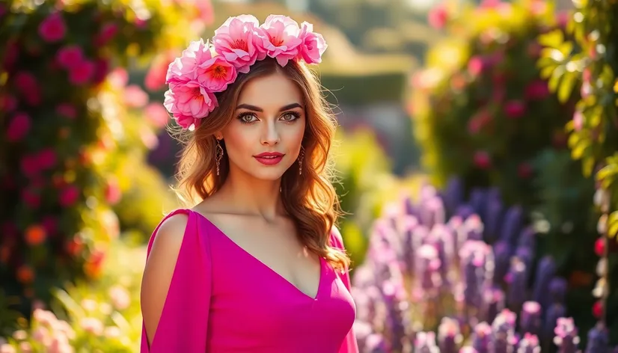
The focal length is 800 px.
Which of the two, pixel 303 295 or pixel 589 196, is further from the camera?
pixel 589 196

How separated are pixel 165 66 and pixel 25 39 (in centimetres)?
95

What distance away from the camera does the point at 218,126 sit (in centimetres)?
231

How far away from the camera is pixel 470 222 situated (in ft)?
13.9

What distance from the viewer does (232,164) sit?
2.45 metres

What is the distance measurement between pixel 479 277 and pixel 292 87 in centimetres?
169

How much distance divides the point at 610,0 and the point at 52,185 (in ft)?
11.0

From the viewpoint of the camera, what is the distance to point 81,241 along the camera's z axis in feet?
16.5

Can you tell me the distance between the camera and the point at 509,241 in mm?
4609

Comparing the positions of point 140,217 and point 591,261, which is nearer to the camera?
point 591,261

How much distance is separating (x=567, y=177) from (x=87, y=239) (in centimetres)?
301

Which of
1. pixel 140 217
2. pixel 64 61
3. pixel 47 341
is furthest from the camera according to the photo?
pixel 140 217

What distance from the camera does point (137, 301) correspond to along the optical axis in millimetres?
4535

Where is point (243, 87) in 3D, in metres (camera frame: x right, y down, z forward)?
(-0.19, -0.26, 2.31)

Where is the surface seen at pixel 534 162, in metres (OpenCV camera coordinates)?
(1.56, -0.10, 5.52)

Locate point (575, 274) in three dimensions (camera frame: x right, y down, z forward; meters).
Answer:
(1.63, 0.60, 4.87)

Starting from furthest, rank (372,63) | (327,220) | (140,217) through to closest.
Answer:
(372,63) → (140,217) → (327,220)

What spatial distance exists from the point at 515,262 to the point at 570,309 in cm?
69

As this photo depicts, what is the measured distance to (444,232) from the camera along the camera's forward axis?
4.00m

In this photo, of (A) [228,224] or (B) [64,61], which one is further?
(B) [64,61]

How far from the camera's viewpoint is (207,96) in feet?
7.48

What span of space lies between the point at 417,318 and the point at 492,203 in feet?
4.12

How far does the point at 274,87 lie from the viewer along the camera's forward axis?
2328mm
